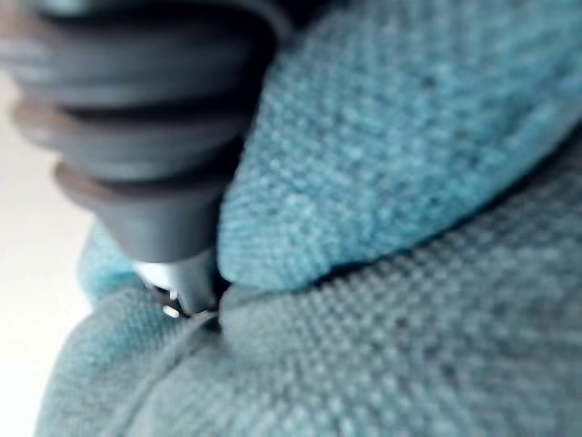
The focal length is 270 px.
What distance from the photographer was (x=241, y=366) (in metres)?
0.061

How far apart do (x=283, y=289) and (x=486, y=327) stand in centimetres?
3.7

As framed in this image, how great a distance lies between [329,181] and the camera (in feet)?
0.149

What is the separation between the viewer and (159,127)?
0.047 m

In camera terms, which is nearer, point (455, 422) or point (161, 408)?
point (455, 422)

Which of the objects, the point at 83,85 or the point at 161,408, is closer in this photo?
the point at 83,85

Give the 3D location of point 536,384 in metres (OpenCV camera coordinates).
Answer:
(0.034, 0.021, 0.035)

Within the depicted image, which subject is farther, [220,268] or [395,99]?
[220,268]

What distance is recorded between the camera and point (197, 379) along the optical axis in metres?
0.065

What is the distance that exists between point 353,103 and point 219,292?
58 mm

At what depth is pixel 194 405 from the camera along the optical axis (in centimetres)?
6.1

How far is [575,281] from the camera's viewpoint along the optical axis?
3.7 cm

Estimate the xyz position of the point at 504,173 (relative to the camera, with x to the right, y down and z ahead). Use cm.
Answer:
(3.7, -0.9, 4.6)

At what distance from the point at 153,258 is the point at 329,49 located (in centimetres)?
5.9

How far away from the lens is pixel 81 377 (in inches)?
3.19

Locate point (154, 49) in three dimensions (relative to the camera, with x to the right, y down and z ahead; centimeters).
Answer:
(-2.0, -2.8, 4.3)

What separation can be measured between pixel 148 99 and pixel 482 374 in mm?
66

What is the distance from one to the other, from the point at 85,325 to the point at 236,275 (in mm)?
60

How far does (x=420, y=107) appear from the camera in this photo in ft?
0.146

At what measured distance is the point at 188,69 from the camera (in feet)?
0.153

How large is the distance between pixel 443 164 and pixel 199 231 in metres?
0.050
